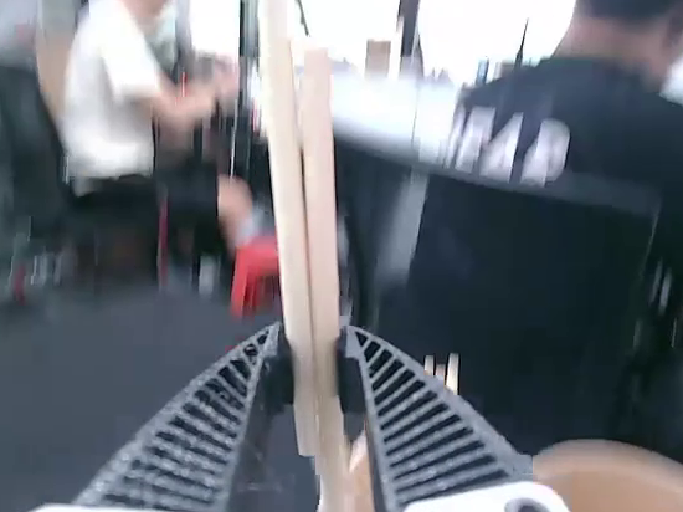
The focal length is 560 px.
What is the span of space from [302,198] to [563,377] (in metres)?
0.56

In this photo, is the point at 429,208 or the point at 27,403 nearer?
the point at 27,403

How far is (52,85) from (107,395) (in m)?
1.57

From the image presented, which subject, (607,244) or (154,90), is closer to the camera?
(607,244)

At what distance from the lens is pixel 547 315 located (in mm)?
590

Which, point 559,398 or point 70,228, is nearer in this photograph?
point 559,398

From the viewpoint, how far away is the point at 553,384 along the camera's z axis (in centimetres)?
61.4

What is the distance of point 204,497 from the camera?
83 mm

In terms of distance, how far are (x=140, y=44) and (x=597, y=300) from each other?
1601mm

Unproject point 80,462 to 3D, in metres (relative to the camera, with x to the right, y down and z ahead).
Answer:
(-0.184, 0.146, 0.405)

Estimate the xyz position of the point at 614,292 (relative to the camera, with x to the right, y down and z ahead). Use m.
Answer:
(0.276, 0.037, 0.556)

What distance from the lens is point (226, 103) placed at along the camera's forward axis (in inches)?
85.35

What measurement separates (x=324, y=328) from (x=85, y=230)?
1.88m

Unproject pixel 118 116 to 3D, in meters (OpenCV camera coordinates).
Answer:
(-0.691, -0.434, 1.781)

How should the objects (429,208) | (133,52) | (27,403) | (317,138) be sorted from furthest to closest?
(133,52) → (429,208) → (27,403) → (317,138)

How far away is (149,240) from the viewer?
1876 millimetres

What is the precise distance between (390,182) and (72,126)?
1.45 meters

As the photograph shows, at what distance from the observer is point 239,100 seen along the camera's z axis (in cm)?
219.6

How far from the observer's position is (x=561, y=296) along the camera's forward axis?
577mm

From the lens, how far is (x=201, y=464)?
89 millimetres

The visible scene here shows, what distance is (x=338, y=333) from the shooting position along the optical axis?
5.20 inches

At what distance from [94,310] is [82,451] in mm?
199

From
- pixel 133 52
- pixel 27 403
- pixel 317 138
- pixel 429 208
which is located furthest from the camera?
pixel 133 52
